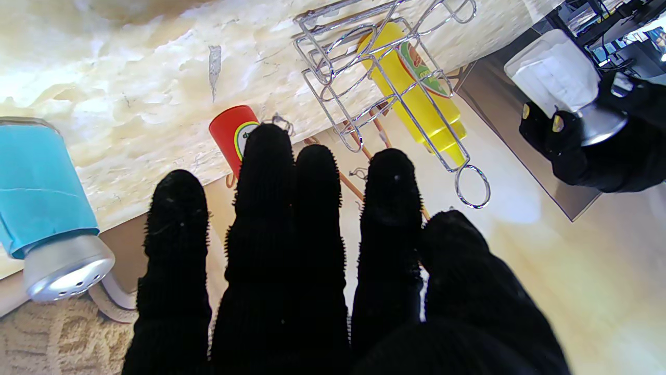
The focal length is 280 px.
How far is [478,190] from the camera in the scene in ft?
2.00

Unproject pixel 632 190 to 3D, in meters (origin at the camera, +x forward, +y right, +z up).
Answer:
(0.228, 0.254, -0.004)

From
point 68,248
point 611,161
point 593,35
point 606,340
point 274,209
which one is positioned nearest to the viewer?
point 274,209

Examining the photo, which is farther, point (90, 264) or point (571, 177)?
point (571, 177)

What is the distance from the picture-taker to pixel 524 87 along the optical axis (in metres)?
0.23

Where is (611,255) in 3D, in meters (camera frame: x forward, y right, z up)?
(0.627, 0.648, -0.156)

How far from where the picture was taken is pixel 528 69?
0.22 metres

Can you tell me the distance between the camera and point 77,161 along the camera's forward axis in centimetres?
20.9

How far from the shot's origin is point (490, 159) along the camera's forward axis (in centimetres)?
64.9

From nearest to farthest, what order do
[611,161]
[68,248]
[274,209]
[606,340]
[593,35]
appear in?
[274,209], [68,248], [611,161], [606,340], [593,35]

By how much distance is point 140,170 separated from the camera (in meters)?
0.28

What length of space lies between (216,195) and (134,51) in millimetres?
310

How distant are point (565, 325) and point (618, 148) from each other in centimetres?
49.6

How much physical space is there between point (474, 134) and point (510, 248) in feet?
0.88

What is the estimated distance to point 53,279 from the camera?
13.0cm

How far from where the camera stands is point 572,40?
20.9 cm

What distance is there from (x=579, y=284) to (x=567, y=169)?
1.745ft

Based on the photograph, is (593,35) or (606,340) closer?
(606,340)

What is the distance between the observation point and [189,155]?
0.31 m

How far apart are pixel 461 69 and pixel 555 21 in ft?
1.42

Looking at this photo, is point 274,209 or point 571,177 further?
point 571,177

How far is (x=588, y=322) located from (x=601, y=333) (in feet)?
0.11

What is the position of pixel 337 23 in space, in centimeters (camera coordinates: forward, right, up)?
(22.6, 1.2, 13.0)
